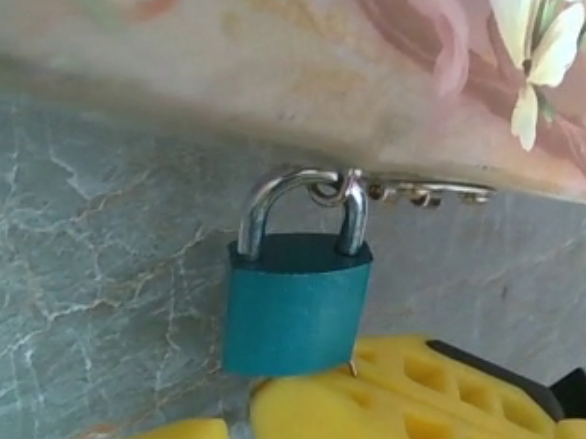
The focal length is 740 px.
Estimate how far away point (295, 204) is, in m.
0.19
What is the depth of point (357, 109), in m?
0.09
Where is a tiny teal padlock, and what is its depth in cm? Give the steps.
Location: (297, 284)
Edge pixels: (230, 268), (368, 278)
Apparent size = √((368 - 230)² + (278 - 268)²) = 138 px
Real size ≈ 2.3 cm
Depth = focal length × real size / apparent size = 740 × 2.3 / 138 = 12.3 cm
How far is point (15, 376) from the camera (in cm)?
14.3
